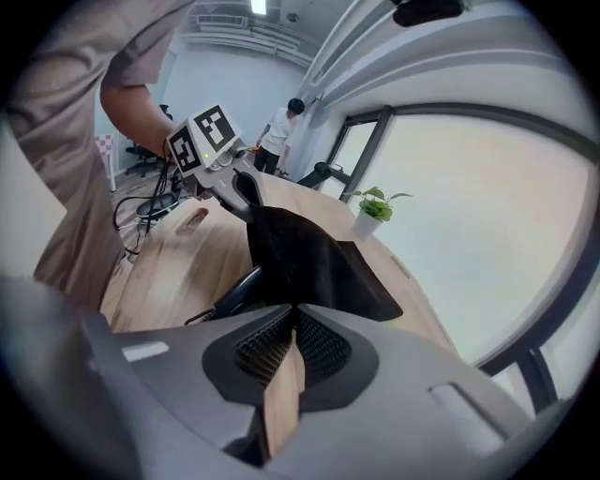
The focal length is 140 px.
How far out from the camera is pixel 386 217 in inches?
19.42

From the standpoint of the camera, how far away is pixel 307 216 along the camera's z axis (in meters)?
0.519

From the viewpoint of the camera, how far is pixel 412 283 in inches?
16.10

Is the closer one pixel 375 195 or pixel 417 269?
pixel 375 195

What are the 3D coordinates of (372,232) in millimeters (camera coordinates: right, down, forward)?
(299, -19, 538)

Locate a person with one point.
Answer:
[282,132]

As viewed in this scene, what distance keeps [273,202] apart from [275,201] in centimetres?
1.8

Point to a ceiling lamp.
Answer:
(258,7)

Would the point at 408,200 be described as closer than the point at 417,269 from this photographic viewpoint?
No

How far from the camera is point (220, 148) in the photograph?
150 mm

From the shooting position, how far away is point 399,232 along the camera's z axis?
0.855 m

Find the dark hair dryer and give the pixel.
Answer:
[235, 290]

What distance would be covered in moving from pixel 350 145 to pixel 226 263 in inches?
79.82

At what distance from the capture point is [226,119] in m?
0.145

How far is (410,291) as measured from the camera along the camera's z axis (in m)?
0.362

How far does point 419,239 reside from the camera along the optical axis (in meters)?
0.711

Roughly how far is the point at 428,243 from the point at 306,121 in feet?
9.009

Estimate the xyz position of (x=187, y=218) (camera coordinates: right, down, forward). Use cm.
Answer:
(-24.6, -3.9, 26.3)

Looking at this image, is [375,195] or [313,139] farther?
[313,139]

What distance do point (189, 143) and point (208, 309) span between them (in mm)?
198
